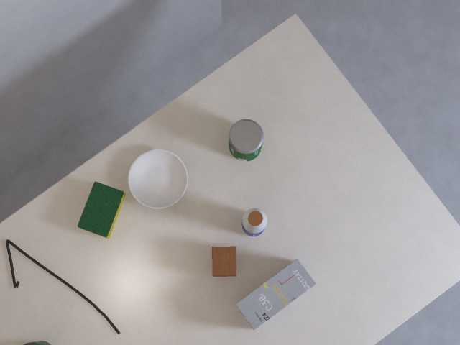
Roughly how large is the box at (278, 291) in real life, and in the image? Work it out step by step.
True size ~ 16.0 cm
Endpoints: (244, 317), (306, 271)
Apparent size = sqrt((306 - 244)**2 + (317 - 271)**2) = 77 px
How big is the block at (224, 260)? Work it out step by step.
True size ~ 6.1 cm
Endpoints: (224, 246), (224, 276)
Apparent size = 276 - 246 = 30 px
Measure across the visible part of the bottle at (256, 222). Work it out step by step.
True size ~ 5.0 cm
Endpoints: (242, 218), (265, 226)
Apparent size = sqrt((265 - 242)**2 + (226 - 218)**2) = 24 px
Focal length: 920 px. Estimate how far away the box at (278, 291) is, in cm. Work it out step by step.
Depth = focal length * true size / apparent size = 920 * 16.0 / 77 = 191.2 cm
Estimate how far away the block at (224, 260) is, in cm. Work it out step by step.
Depth = focal length * true size / apparent size = 920 * 6.1 / 30 = 187.1 cm
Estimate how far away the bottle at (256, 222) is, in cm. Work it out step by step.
Depth = focal length * true size / apparent size = 920 * 5.0 / 24 = 191.7 cm
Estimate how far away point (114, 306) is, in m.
1.986
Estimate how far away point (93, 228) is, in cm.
197.2
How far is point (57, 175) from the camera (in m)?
2.940
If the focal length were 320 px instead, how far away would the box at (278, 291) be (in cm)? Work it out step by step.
Depth = focal length * true size / apparent size = 320 * 16.0 / 77 = 66.5 cm
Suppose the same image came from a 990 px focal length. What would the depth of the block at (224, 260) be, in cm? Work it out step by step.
Depth = focal length * true size / apparent size = 990 * 6.1 / 30 = 201.3 cm
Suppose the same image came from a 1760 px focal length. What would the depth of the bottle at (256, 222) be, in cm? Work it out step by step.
Depth = focal length * true size / apparent size = 1760 * 5.0 / 24 = 366.7 cm
